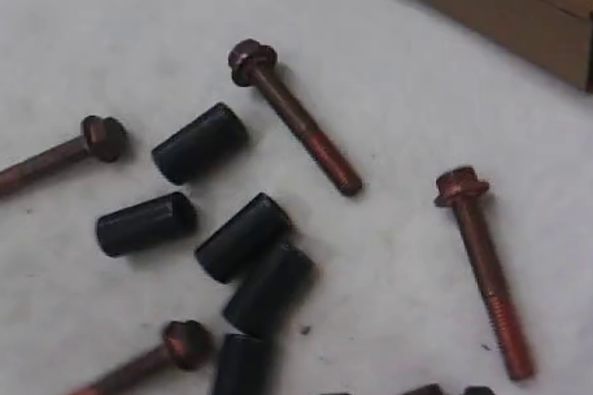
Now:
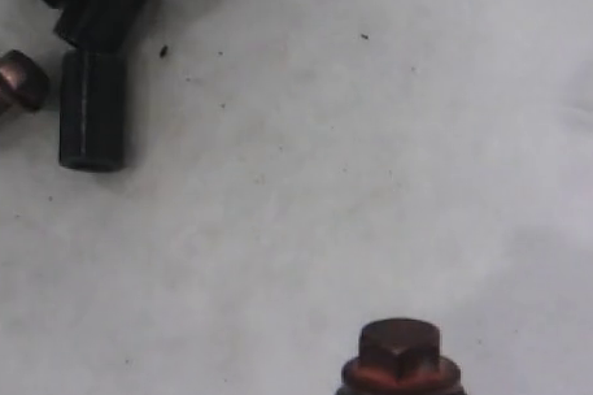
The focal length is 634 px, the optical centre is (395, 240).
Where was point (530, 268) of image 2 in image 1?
out of view
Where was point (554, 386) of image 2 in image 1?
out of view
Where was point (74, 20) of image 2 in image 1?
[240, 302]
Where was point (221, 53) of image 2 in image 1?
[351, 339]
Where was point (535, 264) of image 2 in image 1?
out of view
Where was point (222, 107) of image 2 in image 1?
[345, 387]
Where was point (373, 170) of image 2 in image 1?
out of view
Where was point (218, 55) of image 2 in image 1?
[349, 340]
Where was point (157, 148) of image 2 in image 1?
out of view
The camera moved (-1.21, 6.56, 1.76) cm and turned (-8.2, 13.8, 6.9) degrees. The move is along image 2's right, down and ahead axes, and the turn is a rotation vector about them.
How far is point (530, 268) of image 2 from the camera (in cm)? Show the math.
Match in image 1: out of view, so can't triangulate
Depth by eye ≈ 19.4 cm
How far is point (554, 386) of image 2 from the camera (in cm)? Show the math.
Match in image 1: out of view, so can't triangulate
Depth by eye ≈ 19.3 cm
